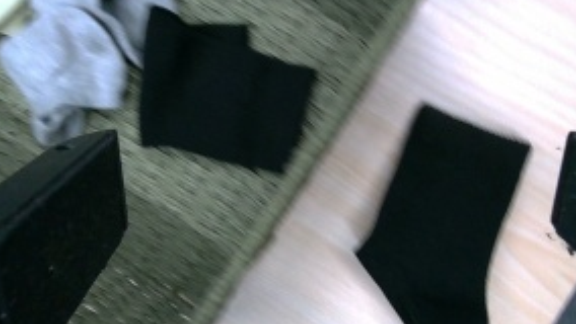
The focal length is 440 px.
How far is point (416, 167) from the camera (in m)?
0.28
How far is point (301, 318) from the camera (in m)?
0.29
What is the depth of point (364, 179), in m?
0.29
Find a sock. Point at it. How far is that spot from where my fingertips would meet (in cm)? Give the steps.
Where the fingertips would meet: at (334, 143), depth ≈ 11.2 cm
Sock: at (424, 254), depth ≈ 27.8 cm
Ahead = object depth - fingertip depth = 27.8 - 11.2 = 16.6 cm
Right of the fingertips ≈ 7.0 cm
Down from the fingertips ≈ 8.0 cm
Straight-line distance = √(ahead² + right² + down²) = √(16.6² + 7.0² + 8.0²) = 19.7 cm
